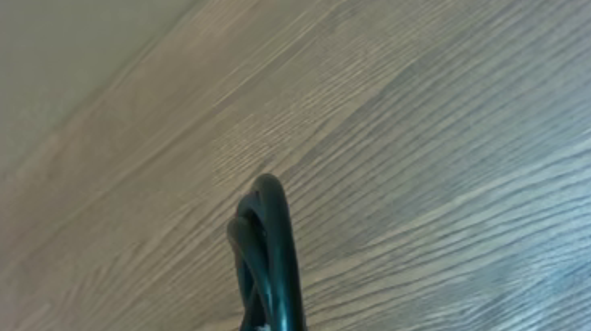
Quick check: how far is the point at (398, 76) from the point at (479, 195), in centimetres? 12.3 cm
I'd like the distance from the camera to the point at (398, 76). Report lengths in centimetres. 42.7 cm
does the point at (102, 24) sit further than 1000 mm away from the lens no
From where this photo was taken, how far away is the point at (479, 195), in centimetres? 35.9 cm
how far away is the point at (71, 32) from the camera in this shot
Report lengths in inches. 25.2 in
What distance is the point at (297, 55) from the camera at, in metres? 0.504 m
